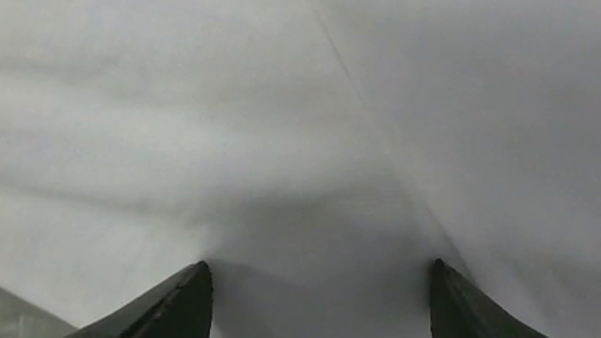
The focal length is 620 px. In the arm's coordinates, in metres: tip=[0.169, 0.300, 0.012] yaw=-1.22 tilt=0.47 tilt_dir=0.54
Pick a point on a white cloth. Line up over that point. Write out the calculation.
White cloth: pixel (329, 61)
Spot straight below the gripper: (319, 278)
Offset right in the picture ≈ 0.003 m
Offset up in the picture ≈ 0.053 m
Picture right, in the arm's axes = (cos(yaw), sin(yaw)) = (cos(-1.22), sin(-1.22)) = (0.344, -0.939)
Picture up, in the arm's axes = (-sin(yaw), cos(yaw)) = (0.939, 0.344)
Move = offset right × picture right + offset up × picture up = 0.003 × (0.344, -0.939) + 0.053 × (0.939, 0.344) = (0.051, 0.015) m
New position = tip + move = (0.169, 0.300) + (0.051, 0.015) = (0.220, 0.315) m
Distance to move = √(0.051² + 0.015²) = 0.053 m
Lined up to begin with (within 0.02 m)? 0.053 ≥ 0.02, so no
